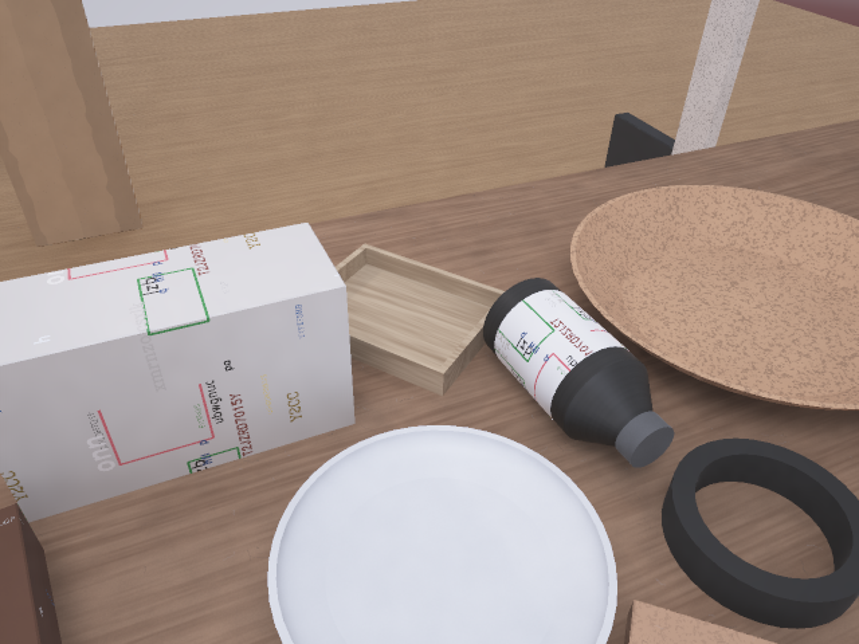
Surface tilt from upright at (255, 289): 90°
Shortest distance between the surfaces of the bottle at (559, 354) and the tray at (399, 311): 0.7 centimetres
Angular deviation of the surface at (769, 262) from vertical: 89°
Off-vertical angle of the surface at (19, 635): 90°
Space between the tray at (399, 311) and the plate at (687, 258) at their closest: 4.8 centimetres
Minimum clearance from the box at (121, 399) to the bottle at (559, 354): 9.8 centimetres
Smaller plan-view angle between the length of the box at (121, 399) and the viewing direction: 65°
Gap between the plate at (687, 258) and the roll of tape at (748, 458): 2.6 centimetres
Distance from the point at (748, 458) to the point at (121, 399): 33.8 centimetres
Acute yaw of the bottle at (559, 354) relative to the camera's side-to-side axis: 63°
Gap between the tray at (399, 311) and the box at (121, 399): 0.9 centimetres
